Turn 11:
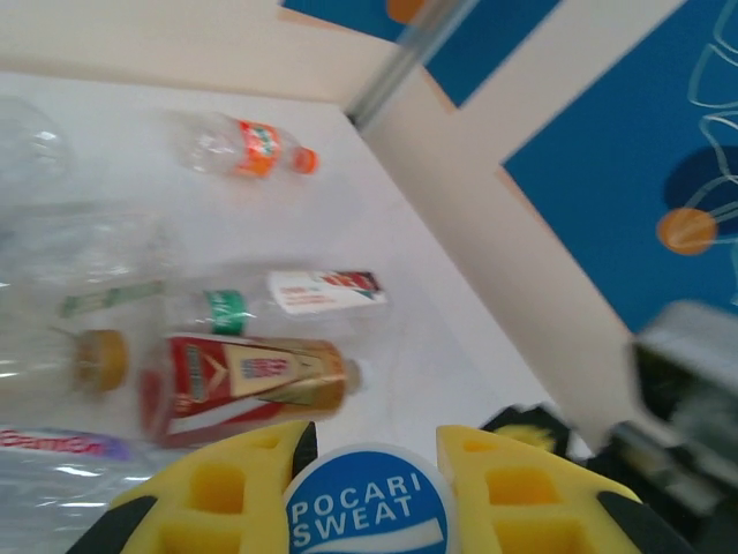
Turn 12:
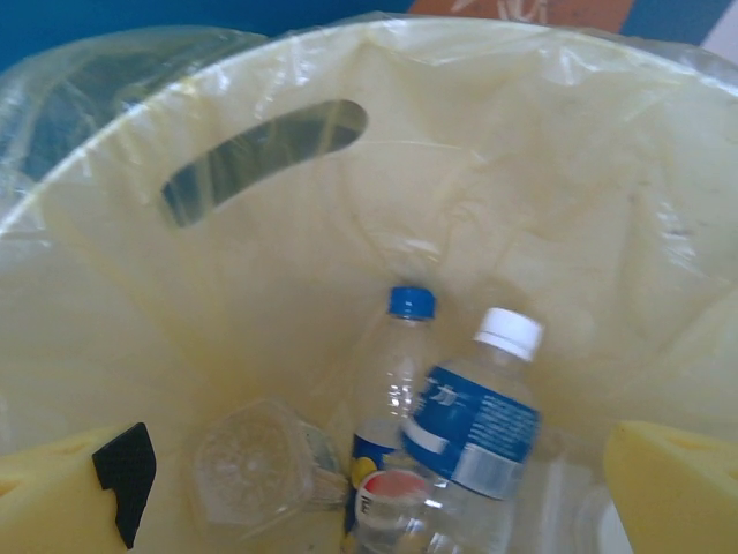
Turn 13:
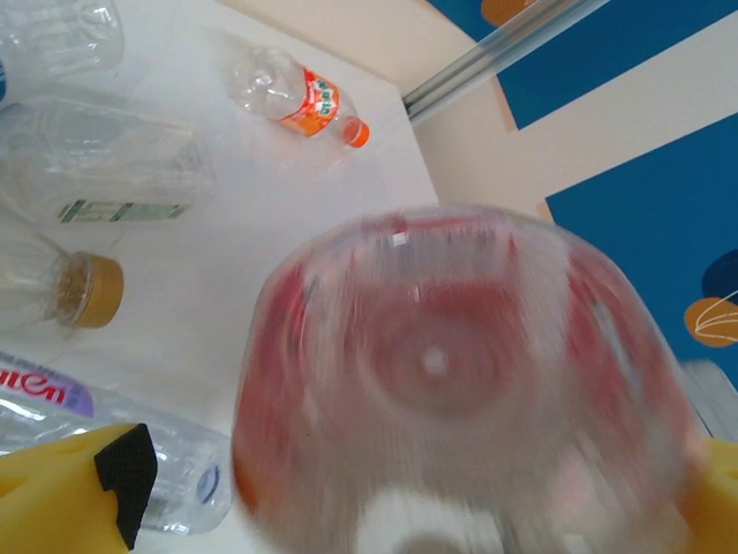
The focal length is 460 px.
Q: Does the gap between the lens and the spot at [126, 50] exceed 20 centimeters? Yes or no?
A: yes
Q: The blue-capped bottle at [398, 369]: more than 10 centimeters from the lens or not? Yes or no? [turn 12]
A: yes
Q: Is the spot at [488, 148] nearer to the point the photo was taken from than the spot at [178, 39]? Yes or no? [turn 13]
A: no
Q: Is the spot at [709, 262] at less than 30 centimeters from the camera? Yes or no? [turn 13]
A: no
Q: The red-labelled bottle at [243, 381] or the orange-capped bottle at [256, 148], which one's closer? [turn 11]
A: Out of the orange-capped bottle at [256, 148] and the red-labelled bottle at [243, 381], closest to the camera is the red-labelled bottle.
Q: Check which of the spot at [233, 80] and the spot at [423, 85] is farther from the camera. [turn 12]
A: Of the spot at [233, 80] and the spot at [423, 85], the one with the larger depth is the spot at [423, 85].
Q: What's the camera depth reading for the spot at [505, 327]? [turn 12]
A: In camera coordinates, the spot at [505, 327] has a depth of 22.3 centimeters.
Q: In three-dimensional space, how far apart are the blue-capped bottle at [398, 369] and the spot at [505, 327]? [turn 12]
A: The direct distance between the blue-capped bottle at [398, 369] and the spot at [505, 327] works out to 8.2 centimeters.
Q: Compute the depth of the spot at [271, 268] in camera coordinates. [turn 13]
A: Seen from the camera, the spot at [271, 268] lies at a depth of 38.2 centimeters.
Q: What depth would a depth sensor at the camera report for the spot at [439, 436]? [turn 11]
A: Looking through the camera, the spot at [439, 436] is about 8.8 centimeters away.
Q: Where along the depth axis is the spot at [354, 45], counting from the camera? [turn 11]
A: In camera coordinates, the spot at [354, 45] has a depth of 65.1 centimeters.
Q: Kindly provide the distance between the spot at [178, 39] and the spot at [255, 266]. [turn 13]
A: The spot at [178, 39] and the spot at [255, 266] sit about 20.9 centimeters from each other.
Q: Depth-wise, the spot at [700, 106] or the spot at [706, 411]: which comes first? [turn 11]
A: Of the spot at [700, 106] and the spot at [706, 411], the lower depth value goes to the spot at [706, 411].
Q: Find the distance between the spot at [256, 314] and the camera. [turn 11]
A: The z-distance from the camera to the spot at [256, 314] is 35.3 centimeters.
